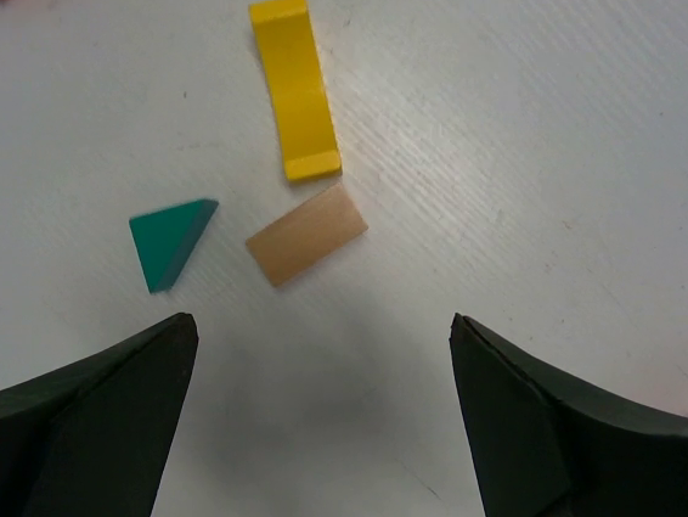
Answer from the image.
deeper object, point (479,161) vs point (120,487)	point (479,161)
range to point (252,243)	21 cm
point (124,128) depth	23 cm
estimated depth of point (56,264)	23 cm
